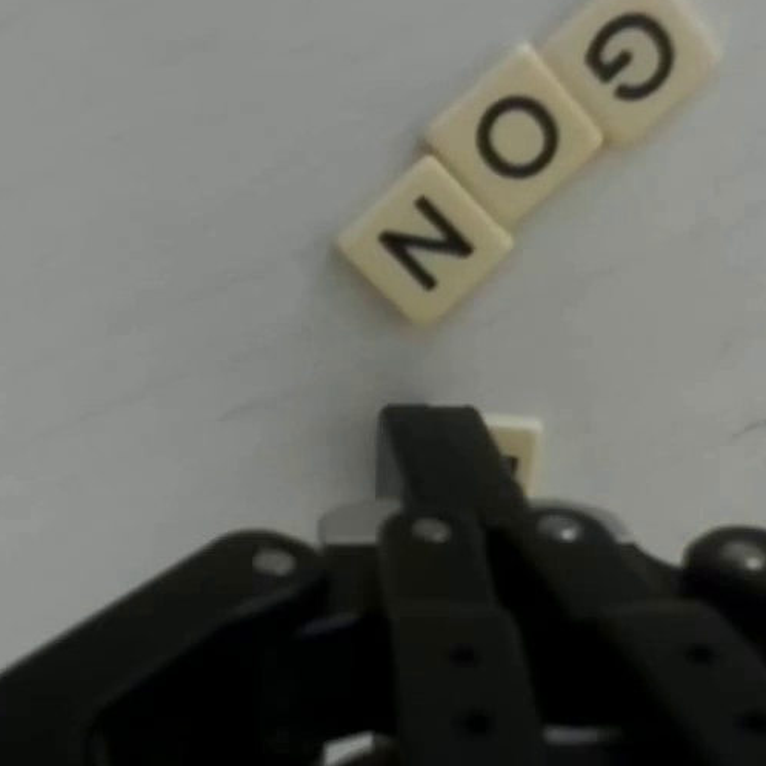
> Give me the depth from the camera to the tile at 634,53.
155 millimetres
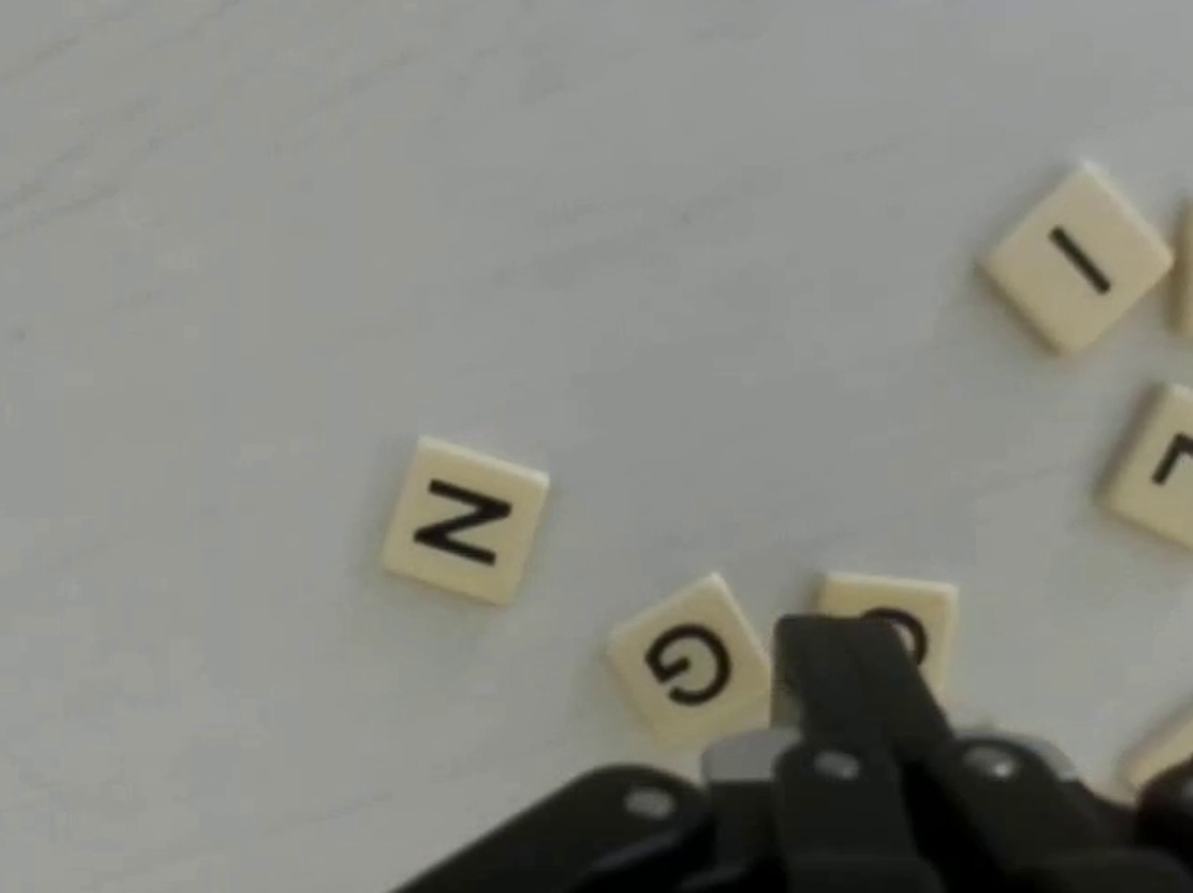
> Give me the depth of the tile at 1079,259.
174 millimetres
